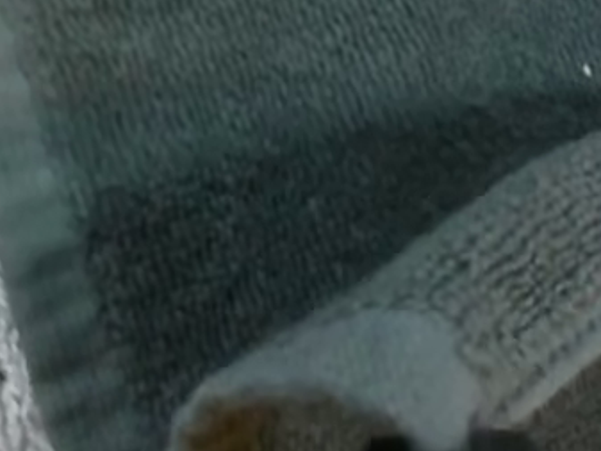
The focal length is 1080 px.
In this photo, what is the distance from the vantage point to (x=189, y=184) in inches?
4.74

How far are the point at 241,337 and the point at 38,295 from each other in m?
0.022

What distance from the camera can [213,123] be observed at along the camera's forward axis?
4.83 inches

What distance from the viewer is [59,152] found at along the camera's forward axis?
4.46 inches

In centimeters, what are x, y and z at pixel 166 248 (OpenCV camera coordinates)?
(-1.4, 0.2, 11.8)

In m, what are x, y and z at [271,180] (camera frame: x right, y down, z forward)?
(-0.003, -0.005, 0.126)

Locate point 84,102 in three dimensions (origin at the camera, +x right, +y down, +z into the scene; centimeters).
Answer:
(-2.2, -1.3, 11.5)

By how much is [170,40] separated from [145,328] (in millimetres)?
32

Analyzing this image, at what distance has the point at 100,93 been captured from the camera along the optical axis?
0.116 metres

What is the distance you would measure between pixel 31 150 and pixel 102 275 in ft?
0.048

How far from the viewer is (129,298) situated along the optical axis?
116 mm

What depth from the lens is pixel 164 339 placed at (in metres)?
0.118

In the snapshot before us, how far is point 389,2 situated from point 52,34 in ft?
0.148

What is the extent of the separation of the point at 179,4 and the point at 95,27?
0.41 inches

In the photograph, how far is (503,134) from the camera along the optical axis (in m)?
0.143

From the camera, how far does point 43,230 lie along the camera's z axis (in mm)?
112

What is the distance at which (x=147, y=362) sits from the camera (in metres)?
0.116
